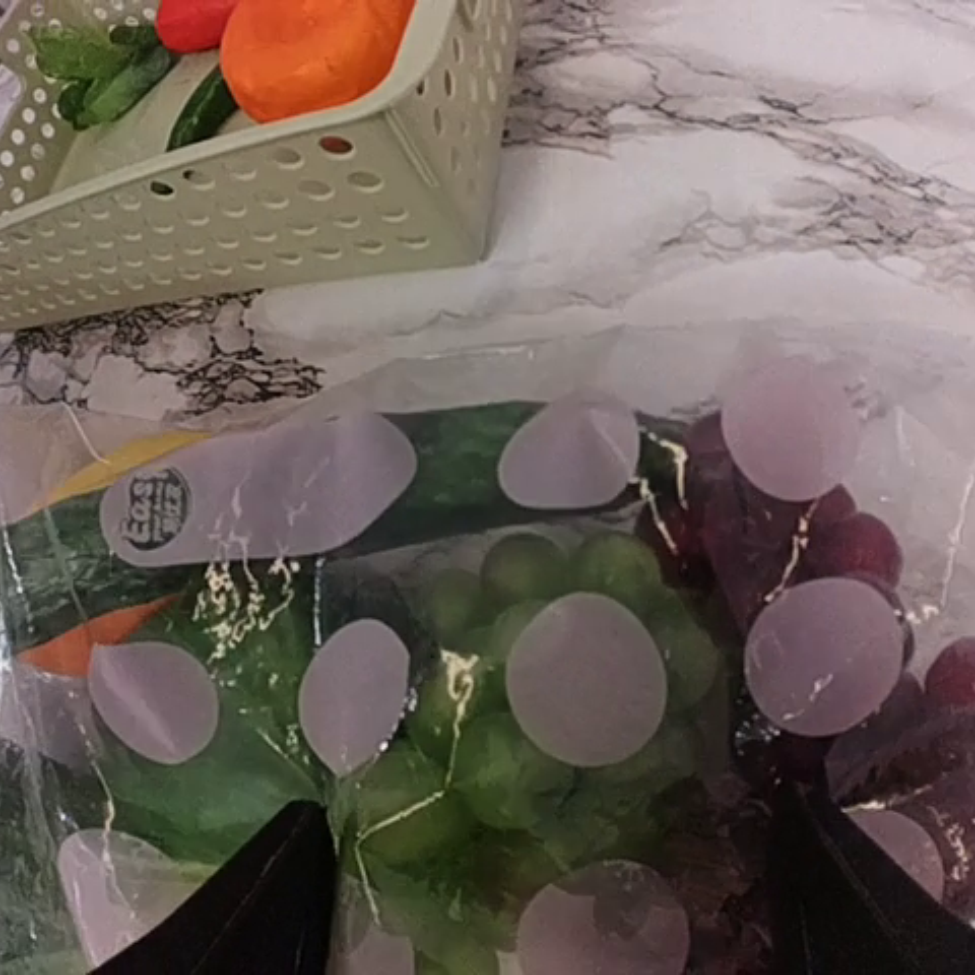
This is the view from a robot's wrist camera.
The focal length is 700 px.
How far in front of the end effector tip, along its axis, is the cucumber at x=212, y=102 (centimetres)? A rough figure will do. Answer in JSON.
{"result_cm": 24}

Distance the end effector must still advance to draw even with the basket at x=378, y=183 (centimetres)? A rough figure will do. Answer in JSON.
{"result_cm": 12}

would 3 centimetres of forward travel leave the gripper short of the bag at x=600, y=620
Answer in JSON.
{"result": false}

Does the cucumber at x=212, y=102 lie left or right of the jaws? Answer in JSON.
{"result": "left"}

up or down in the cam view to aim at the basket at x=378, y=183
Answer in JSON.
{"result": "up"}

